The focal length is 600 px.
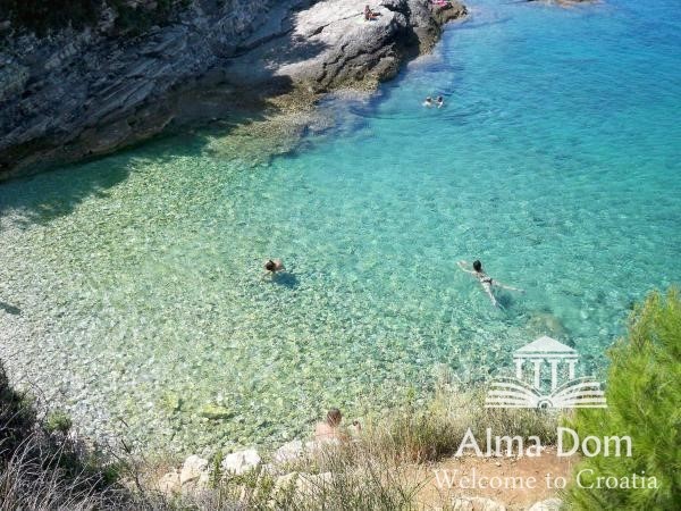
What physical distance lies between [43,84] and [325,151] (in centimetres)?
968

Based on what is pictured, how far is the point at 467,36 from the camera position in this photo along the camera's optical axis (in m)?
33.5

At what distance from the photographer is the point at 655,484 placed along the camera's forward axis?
5324mm

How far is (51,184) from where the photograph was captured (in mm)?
18609

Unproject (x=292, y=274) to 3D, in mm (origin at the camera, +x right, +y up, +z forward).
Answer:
(-1208, -469, 15109)

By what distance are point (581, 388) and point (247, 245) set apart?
913 centimetres

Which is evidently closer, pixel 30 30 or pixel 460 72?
pixel 30 30

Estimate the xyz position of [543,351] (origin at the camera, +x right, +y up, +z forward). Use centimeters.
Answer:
(437, -207, 1300)

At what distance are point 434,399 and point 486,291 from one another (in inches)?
168

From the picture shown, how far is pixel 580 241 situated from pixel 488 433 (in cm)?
940

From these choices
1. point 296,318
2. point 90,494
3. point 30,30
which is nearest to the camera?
point 90,494

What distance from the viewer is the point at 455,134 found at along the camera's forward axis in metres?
23.2

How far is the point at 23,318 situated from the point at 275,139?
11.3 metres

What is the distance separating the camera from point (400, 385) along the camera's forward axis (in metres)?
11.9

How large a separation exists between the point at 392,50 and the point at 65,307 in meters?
19.9

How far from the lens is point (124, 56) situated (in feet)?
75.6

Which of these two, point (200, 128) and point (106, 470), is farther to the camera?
point (200, 128)

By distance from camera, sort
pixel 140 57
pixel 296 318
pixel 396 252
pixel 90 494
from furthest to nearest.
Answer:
pixel 140 57 → pixel 396 252 → pixel 296 318 → pixel 90 494

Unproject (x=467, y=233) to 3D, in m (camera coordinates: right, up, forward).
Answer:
(3.58, 0.63, 17.06)

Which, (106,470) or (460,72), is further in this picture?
(460,72)

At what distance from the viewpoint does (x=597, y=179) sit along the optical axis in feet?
65.6

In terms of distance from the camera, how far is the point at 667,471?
5316 millimetres

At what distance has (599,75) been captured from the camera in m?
28.1
